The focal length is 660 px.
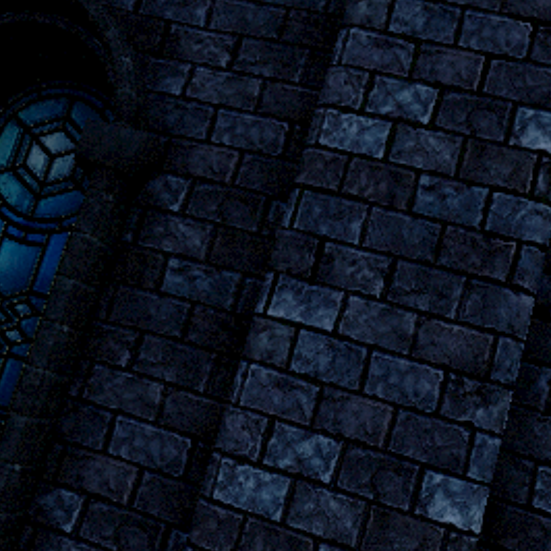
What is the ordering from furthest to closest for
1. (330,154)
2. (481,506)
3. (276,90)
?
(276,90) > (330,154) > (481,506)

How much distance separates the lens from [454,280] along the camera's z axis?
264 cm

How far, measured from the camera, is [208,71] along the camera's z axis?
3.19m

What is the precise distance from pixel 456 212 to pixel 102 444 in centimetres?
180

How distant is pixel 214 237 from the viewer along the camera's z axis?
9.95ft

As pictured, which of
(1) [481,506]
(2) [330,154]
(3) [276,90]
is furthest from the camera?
(3) [276,90]

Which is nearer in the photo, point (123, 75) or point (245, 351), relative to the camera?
point (245, 351)

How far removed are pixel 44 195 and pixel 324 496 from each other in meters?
2.22

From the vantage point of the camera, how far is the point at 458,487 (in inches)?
98.4

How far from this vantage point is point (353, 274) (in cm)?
267

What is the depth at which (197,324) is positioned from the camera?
296 cm

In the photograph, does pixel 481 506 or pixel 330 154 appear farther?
pixel 330 154

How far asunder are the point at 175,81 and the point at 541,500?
8.06ft

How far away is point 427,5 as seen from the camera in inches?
113

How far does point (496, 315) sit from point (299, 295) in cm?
76

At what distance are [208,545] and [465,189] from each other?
1717 mm

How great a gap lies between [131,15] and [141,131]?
2.62 feet

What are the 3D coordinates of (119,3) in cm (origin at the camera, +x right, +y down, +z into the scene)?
(-79, -137, 329)

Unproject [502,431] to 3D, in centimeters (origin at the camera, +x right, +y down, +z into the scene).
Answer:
(85, 59, 256)

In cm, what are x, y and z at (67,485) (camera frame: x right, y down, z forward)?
(-92, 93, 286)

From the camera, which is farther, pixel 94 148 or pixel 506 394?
pixel 94 148

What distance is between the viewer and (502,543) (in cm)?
272

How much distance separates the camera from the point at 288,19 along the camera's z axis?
3214 millimetres
